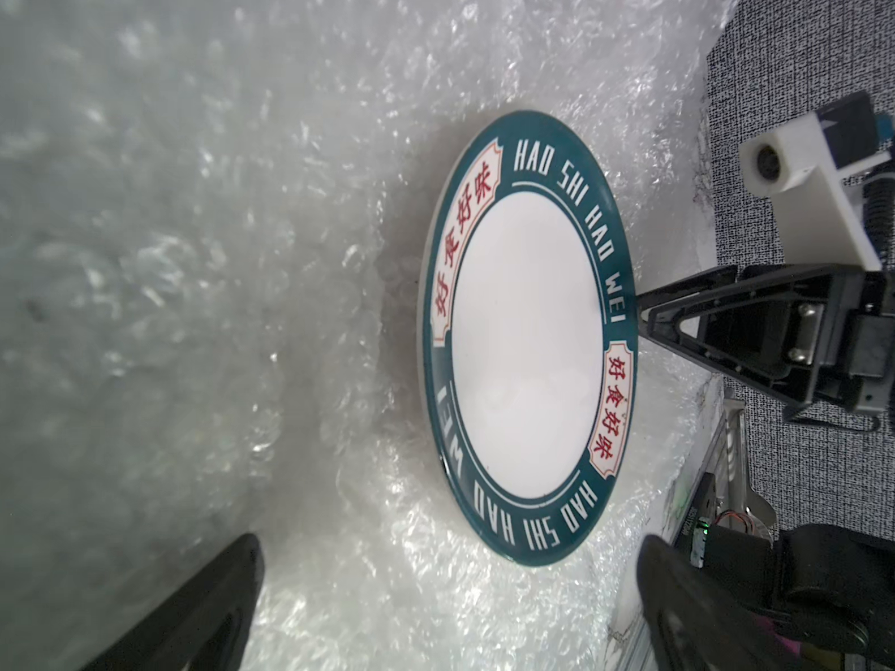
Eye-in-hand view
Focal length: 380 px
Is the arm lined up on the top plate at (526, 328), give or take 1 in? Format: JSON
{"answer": false}
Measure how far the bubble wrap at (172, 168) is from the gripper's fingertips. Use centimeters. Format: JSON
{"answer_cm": 10.4}
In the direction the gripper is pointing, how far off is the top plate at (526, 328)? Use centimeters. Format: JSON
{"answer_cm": 9.7}
